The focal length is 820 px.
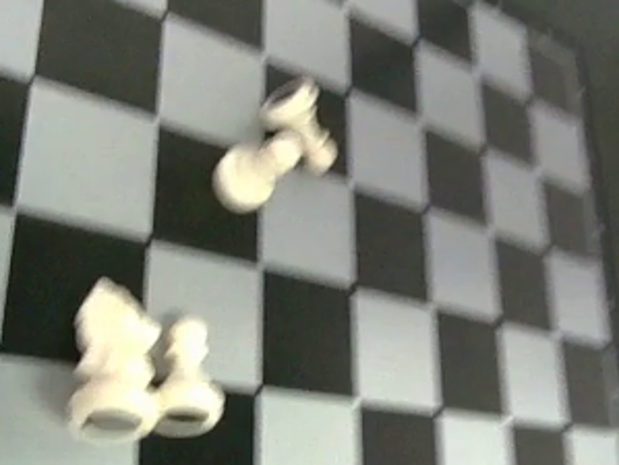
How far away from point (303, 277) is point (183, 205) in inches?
1.52

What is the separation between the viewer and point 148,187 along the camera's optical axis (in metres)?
0.20

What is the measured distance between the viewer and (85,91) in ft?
0.64

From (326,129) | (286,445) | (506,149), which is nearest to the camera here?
(286,445)

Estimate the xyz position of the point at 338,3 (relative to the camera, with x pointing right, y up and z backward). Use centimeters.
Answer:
(0.9, 7.4, -26.3)

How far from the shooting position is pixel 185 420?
0.584ft

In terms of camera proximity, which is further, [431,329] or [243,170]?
[431,329]

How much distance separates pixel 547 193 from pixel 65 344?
19.8 centimetres

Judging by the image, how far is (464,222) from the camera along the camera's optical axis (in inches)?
10.58

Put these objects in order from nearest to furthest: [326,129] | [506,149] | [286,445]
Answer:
[286,445] → [326,129] → [506,149]

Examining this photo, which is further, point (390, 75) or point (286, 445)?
point (390, 75)

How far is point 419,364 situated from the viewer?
0.24 metres

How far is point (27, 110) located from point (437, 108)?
143mm

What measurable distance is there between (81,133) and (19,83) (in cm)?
1.7

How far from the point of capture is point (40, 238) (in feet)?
0.58

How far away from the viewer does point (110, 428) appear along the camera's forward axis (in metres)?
0.17

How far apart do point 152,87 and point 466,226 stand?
0.380 feet

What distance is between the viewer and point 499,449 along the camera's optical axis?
24.7 cm

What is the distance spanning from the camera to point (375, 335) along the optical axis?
22.9cm

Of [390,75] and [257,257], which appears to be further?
[390,75]

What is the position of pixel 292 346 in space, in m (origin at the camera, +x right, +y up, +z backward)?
(-0.004, -0.029, -0.210)

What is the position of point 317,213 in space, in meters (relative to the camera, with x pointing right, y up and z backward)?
(0.002, 0.005, -0.229)

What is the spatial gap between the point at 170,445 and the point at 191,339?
24 millimetres
